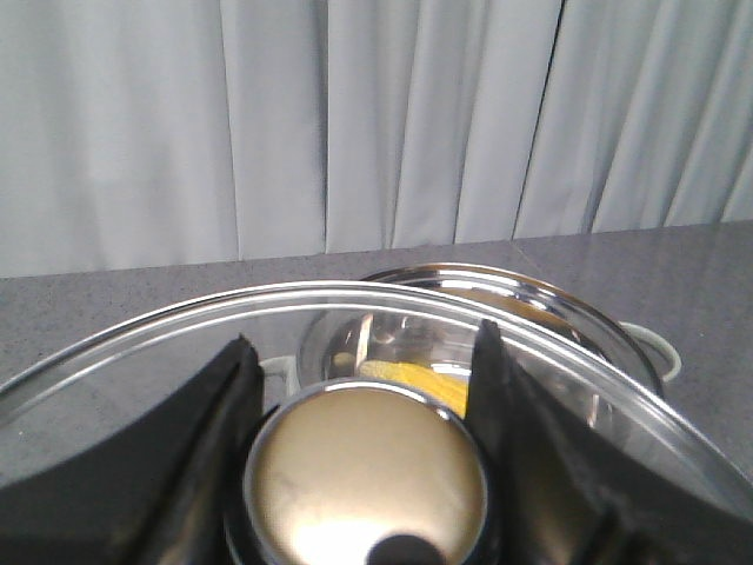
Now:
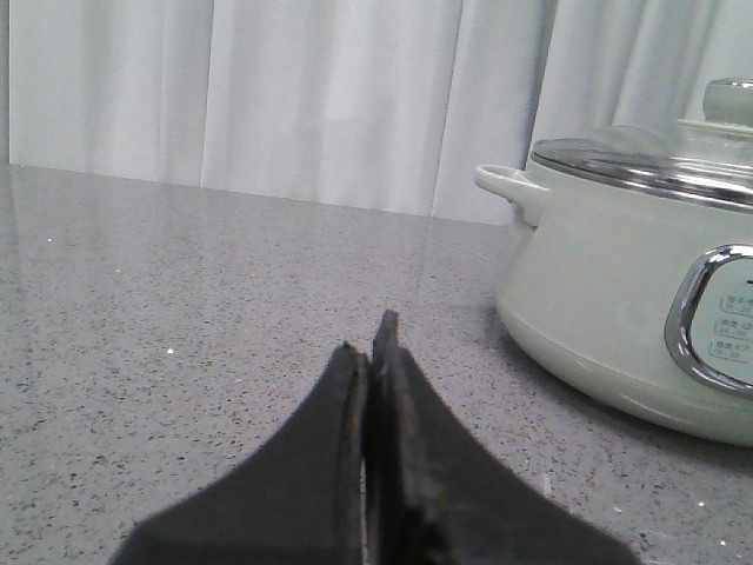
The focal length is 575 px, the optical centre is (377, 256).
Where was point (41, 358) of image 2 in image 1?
out of view
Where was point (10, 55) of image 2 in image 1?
out of view
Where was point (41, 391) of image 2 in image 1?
out of view
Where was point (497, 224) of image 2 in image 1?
[310, 254]
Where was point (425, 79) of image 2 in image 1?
[199, 126]
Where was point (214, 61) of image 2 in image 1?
out of view
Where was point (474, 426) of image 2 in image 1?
out of view
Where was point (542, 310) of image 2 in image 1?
hidden
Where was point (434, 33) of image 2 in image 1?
[197, 76]
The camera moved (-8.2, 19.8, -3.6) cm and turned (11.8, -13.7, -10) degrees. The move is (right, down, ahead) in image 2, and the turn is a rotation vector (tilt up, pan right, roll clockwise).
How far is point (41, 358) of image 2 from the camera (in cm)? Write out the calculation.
Match in image 1: out of view, so can't triangulate
Estimated depth ≈ 32.2 cm
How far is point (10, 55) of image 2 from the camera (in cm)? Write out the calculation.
Match in image 1: out of view, so can't triangulate
Estimated depth ≈ 72.3 cm
